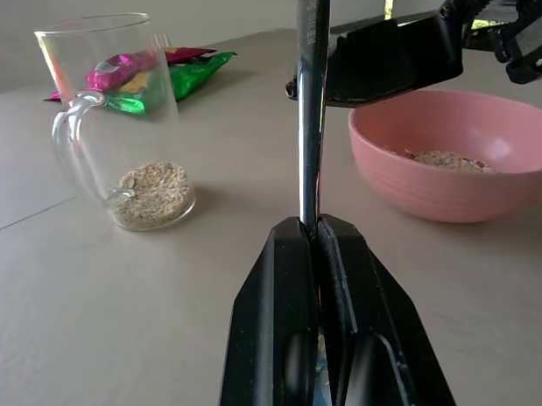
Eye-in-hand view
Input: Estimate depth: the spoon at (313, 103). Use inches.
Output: 3.5 in.
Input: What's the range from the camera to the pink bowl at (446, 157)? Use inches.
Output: 10.5 in.
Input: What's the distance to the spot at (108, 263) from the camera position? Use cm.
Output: 20.5 cm.
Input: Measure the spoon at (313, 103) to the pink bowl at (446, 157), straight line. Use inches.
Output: 8.6 in.
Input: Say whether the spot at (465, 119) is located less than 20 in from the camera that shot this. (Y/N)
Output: Y.
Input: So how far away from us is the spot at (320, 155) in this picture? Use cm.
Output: 9.3 cm.
